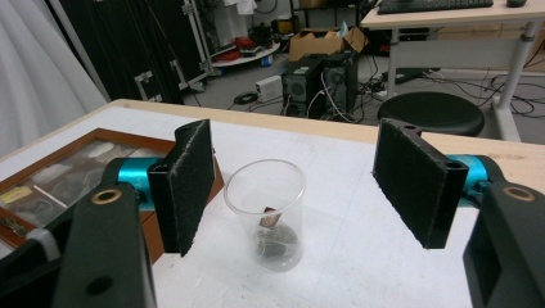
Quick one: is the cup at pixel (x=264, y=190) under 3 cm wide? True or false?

False.

